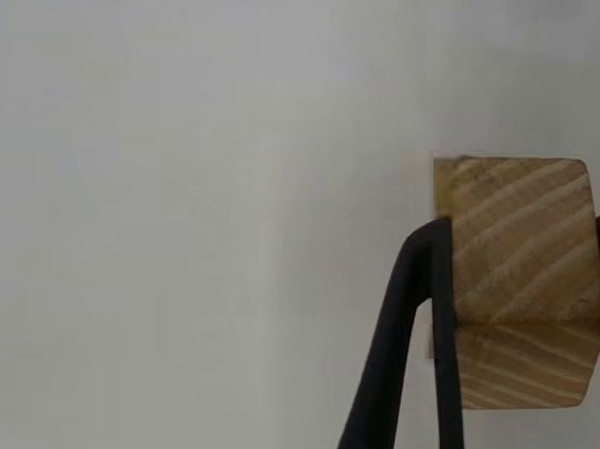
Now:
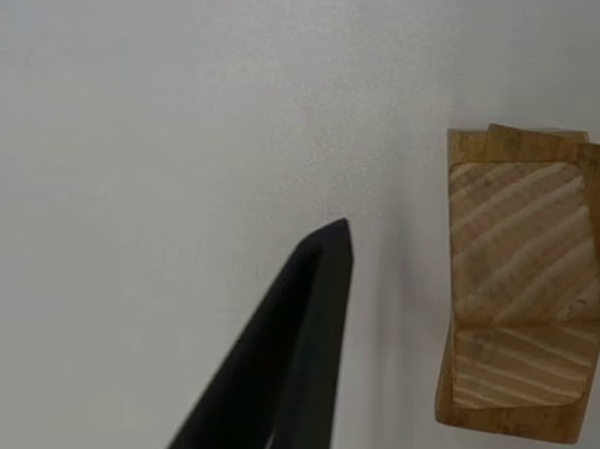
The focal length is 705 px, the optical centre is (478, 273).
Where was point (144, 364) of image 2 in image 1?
[204, 351]
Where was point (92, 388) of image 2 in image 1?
[165, 370]
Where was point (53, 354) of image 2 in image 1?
[137, 346]
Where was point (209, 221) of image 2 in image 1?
[253, 243]
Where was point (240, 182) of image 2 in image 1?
[275, 214]
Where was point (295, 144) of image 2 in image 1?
[316, 185]
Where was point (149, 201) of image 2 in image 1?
[209, 230]
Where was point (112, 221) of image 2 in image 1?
[182, 245]
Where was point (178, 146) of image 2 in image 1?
[230, 189]
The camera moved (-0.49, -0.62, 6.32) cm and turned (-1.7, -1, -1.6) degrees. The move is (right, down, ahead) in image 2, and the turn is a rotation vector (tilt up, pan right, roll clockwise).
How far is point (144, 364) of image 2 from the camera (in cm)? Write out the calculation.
Match in image 1: (204, 351)
Lens distortion: small
With the camera's turn undone = (204, 351) rotated by (1.7, 1, 1.6) degrees = (217, 322)
Disparity in x = 217 - 144 = 73 px
Pixels from centre = 217 - 478 = -261 px
Depth = (focal length * move right - pixels from centre * move ahead) / disparity = (705 * (-0.49) - (-261) * 6.32) / 73 = (-345.45 - (-1649.52)) / 73 = 1304.07 / 73 = 17.9 cm
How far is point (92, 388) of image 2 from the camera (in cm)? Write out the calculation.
Match in image 1: (165, 370)
Lens distortion: small
With the camera's turn undone = (165, 370) rotated by (1.7, 1, 1.6) degrees = (178, 340)
Disparity in x = 178 - 92 = 86 px
Pixels from centre = 178 - 478 = -300 px
Depth = (focal length * move right - pixels from centre * move ahead) / disparity = (705 * (-0.49) - (-300) * 6.32) / 86 = (-345.45 - (-1896)) / 86 = 1550.55 / 86 = 18.0 cm
